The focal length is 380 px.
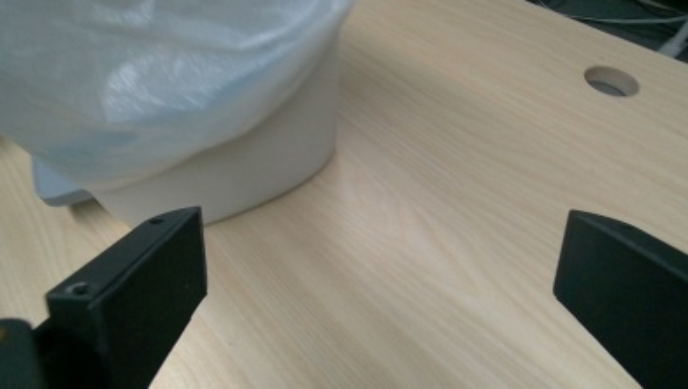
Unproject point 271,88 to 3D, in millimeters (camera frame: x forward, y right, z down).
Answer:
(173, -33, -48)

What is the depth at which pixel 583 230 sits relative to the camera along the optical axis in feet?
0.28

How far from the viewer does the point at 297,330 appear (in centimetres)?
22.0

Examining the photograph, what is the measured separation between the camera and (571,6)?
170.6 centimetres

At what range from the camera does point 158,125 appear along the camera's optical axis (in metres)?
0.16

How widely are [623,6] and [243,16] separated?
2161 mm

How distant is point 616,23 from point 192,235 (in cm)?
206.5

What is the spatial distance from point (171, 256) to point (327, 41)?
5.16 inches

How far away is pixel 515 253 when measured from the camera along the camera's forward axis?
25.0 cm

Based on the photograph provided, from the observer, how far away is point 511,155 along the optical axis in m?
0.30

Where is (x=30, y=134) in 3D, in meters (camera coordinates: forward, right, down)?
(0.154, -0.129, -0.025)

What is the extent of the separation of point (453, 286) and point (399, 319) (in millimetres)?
41

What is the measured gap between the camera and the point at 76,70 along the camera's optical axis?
0.455 ft

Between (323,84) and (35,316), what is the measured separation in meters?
0.22

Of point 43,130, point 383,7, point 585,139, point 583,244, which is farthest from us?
point 383,7

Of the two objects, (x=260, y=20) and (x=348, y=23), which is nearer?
(x=260, y=20)

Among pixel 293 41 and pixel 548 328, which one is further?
pixel 548 328

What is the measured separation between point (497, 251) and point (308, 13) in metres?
0.19

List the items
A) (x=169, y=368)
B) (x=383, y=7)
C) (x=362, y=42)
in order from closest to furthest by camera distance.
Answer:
1. (x=169, y=368)
2. (x=362, y=42)
3. (x=383, y=7)

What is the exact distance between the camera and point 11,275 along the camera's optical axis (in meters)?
0.24

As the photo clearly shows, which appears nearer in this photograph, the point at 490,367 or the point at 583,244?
the point at 583,244

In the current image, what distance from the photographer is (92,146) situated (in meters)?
0.17

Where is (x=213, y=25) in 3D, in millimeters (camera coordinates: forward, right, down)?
(148, -51, -67)
